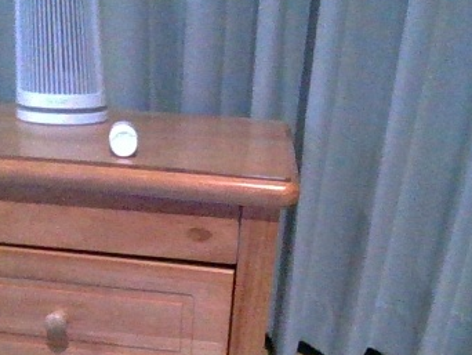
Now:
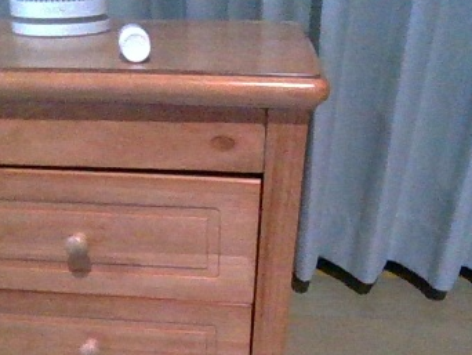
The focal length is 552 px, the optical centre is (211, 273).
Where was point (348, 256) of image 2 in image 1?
[328, 341]
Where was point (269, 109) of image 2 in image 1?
[243, 207]
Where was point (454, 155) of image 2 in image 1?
[432, 249]
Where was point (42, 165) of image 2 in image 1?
[28, 244]
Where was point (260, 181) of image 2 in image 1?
[233, 272]
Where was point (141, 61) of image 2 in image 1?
[128, 156]
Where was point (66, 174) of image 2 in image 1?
[51, 255]
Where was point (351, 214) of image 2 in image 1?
[332, 300]
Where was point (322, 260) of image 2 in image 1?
[303, 344]
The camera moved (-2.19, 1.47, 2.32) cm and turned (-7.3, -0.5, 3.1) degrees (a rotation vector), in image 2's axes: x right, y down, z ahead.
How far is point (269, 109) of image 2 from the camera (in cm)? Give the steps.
In image 1: (243, 207)
Lens distortion: small
Without the rotation = (243, 207) rotated by (7.3, 0.5, -3.1) degrees = (243, 132)
Parallax in x = 243 − 269 = -26 px
Pixels from centre = 243 − 211 = 32 px
Depth = (focal length × move right − pixels from centre × move ahead) / parallax = (552 × (-2.19) − 32 × 2.32) / (-26) = (-1208.88 − 74.24) / (-26) = -1283.12 / (-26) = 49.4 cm
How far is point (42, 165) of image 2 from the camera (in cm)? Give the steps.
In image 1: (28, 244)
Lens distortion: small
Without the rotation = (28, 244) rotated by (7.3, 0.5, -3.1) degrees = (28, 183)
Parallax in y = 183 − 165 = 18 px
Pixels from centre = 183 − 273 = -90 px
Depth = (focal length × move down − pixels from centre × move ahead) / parallax = (552 × 1.47 − (-90) × 2.32) / 18 = (811.44 − (-208.8)) / 18 = 1020.24 / 18 = 56.7 cm
